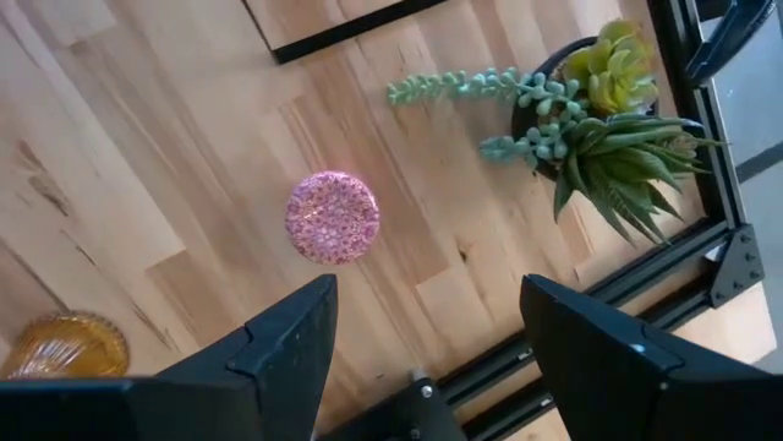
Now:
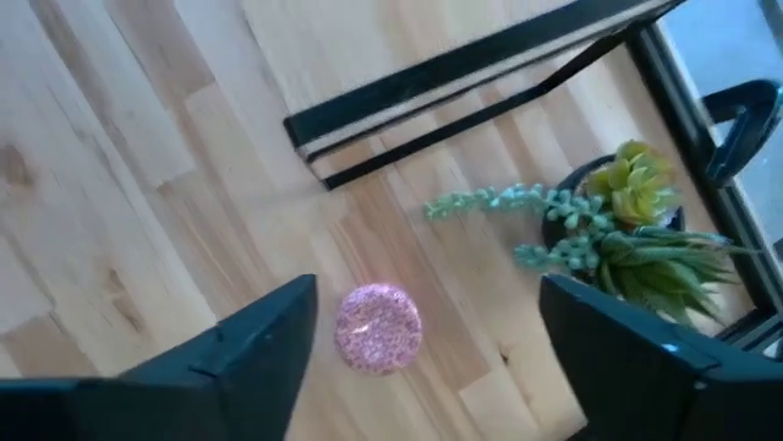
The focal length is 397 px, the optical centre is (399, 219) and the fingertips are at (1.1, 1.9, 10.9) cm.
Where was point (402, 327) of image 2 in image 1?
[358, 214]
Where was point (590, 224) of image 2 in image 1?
[562, 111]
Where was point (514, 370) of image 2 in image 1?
[472, 267]
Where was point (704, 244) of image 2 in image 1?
[675, 135]
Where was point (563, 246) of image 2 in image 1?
[532, 135]
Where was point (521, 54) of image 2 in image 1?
out of view
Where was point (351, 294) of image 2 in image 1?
[304, 180]
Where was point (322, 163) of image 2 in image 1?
[273, 30]
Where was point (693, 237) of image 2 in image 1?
[666, 123]
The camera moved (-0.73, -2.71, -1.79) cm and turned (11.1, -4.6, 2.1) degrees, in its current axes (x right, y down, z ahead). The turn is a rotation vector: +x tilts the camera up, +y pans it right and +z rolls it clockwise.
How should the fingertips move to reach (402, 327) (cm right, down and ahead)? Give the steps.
Match in image 1: (358, 214)
Lens distortion: small
With the camera's turn undone = (358, 214) rotated by (-11.1, 4.6, -2.1) degrees = (391, 293)
Shift in y = 293 - 327 = -34 px
Pixels from centre = 293 - 219 = 74 px
Depth = (focal length · move down - pixels from centre · move ahead) / shift = (397 · (-2.71) - 74 · (-1.79)) / (-34) = (-1075.87 - (-132.46)) / (-34) = -943.41 / (-34) = 27.7 cm
Right of the camera = (x - centre x) · depth / focal length = (402 - 399) · 27.7 / 397 = 0.2 cm
Down from the camera = (y - centre y) · depth / focal length = (327 - 219) · 27.7 / 397 = 7.5 cm
From the fingertips = (right, down, depth) - fingertips = (0.2, 7.5, 27.7) - (1.1, 1.9, 10.9) = (-0.9, 5.6, 16.8) cm
Between the fingers? no
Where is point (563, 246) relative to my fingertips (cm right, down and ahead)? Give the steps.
Match in image 1: (532, 135)
Lens distortion: small
With the camera's turn undone = (532, 135) rotated by (-11.1, 4.6, -2.1) degrees = (563, 206)
Shift in y = 206 - 246 = -40 px
Pixels from centre = 206 - 219 = -13 px
Depth = (focal length · move down - pixels from centre · move ahead) / shift = (397 · (-2.71) - (-13) · (-1.79)) / (-40) = (-1075.87 - 23.27) / (-40) = -1099.14 / (-40) = 27.5 cm
Right of the camera = (x - centre x) · depth / focal length = (563 - 399) · 27.5 / 397 = 11.4 cm
Down from the camera = (y - centre y) · depth / focal length = (246 - 219) · 27.5 / 397 = 1.9 cm
From the fingertips = (right, down, depth) - fingertips = (11.4, 1.9, 27.5) - (1.1, 1.9, 10.9) = (10.3, 0.0, 16.6) cm
Between the fingers? no
